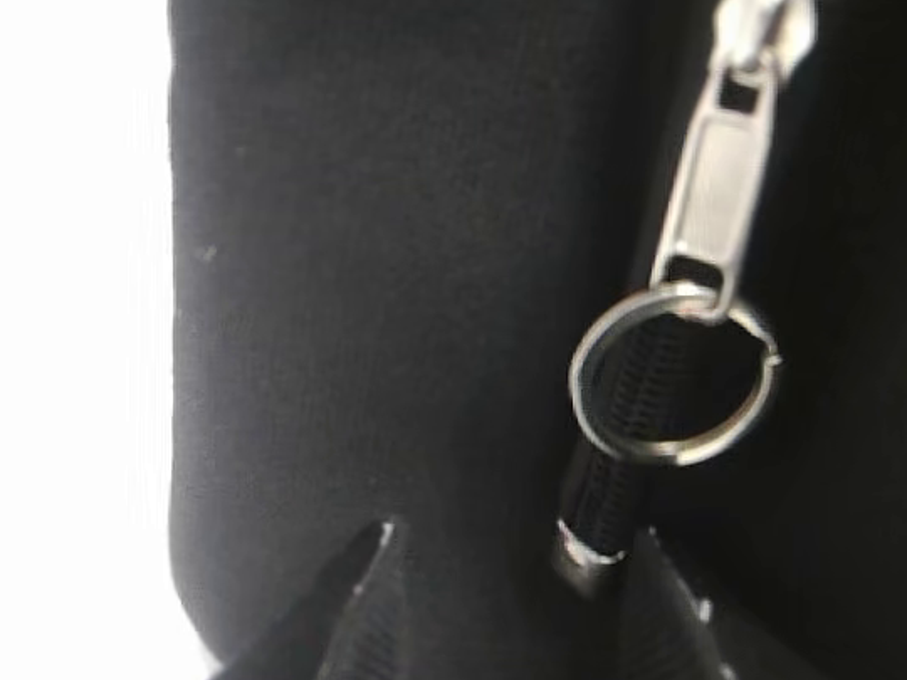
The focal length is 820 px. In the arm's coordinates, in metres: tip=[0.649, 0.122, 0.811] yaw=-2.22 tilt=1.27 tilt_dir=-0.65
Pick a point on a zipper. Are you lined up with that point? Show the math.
Zipper: pixel (677, 350)
Where the gripper would land, going straight down: (518, 625)
Offset right in the image ≈ 0.017 m
Offset up in the image ≈ 0.009 m
Image right, in the arm's axes = (cos(yaw), sin(yaw)) = (cos(-2.22), sin(-2.22)) = (-0.605, -0.797)
Image up, in the arm's axes = (-sin(yaw), cos(yaw)) = (0.797, -0.605)
Move = offset right × image right + offset up × image up = 0.017 × (-0.605, -0.797) + 0.009 × (0.797, -0.605) = (-0.003, -0.019) m
New position = tip + move = (0.649, 0.122) + (-0.003, -0.019) = (0.646, 0.103) m
Distance to move = √((-0.003)² + (-0.019)²) = 0.019 m
Lined up (within 0.02 m)? 0.019 < 0.02, so yes
